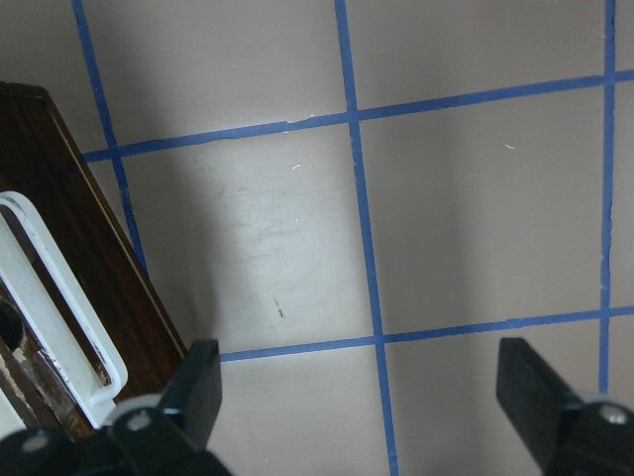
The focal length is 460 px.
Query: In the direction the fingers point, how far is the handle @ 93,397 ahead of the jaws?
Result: About 6 in along the axis.
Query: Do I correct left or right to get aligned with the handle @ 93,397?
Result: The answer is left.
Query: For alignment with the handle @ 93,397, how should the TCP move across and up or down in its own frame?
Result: Move the gripper 7 in left and 4 in down.
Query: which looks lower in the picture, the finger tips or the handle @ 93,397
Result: In the picture, the handle @ 93,397 appears lower than the finger tips.
